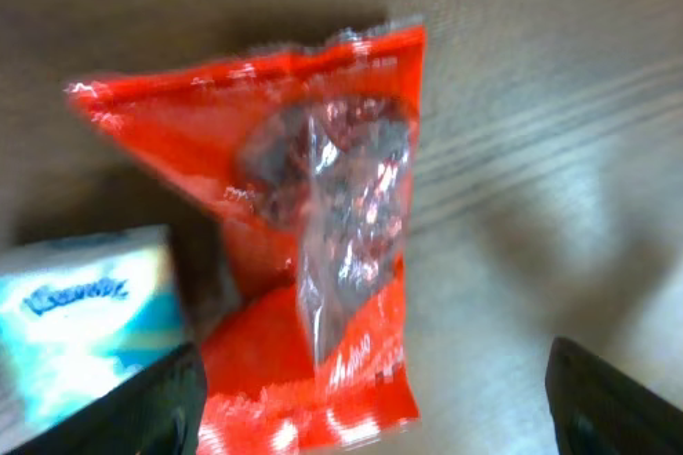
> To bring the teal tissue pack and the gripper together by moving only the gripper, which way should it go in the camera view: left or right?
left
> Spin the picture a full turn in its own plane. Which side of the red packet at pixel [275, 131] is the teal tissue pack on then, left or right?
left
